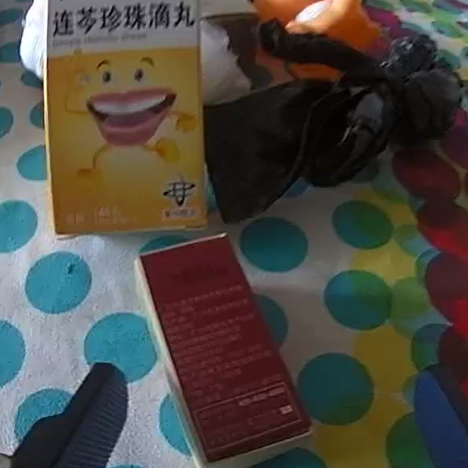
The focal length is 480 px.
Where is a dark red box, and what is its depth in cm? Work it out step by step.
Location: (223, 351)
Edge pixels: (166, 371), (272, 336)
Span in the image = √((272 − 166)² + (371 − 336)²) = 112 px
Real span ≈ 2.8 cm
Depth = focal length × real span / span in the image = 480 × 2.8 / 112 = 12.0 cm
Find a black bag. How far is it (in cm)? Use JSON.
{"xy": [339, 121], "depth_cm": 16.6}
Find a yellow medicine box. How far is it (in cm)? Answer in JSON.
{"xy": [124, 101], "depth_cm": 14.0}
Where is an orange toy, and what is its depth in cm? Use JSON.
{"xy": [316, 7], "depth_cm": 20.9}
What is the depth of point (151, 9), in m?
0.14
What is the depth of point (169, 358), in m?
0.12
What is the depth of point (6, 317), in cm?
14.5
